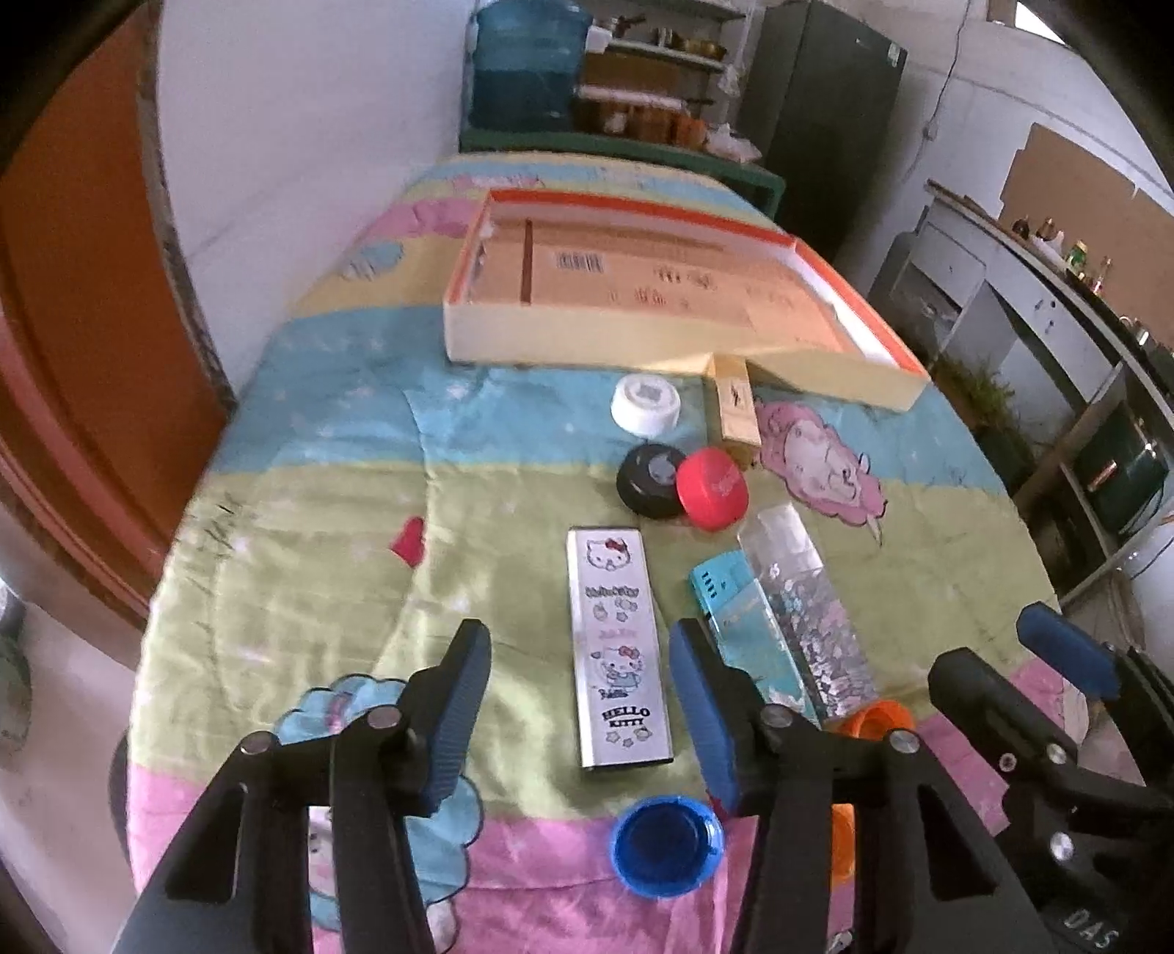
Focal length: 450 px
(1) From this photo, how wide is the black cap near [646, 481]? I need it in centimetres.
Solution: 2.2 centimetres
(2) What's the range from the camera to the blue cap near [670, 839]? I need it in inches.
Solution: 3.9 inches
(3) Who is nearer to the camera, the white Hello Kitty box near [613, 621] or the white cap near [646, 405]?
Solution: The white Hello Kitty box
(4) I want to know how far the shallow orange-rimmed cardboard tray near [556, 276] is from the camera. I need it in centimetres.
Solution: 25.9 centimetres
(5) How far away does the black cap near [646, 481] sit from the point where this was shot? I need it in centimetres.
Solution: 16.2 centimetres
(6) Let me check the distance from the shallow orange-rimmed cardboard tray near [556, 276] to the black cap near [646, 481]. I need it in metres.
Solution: 0.175 metres
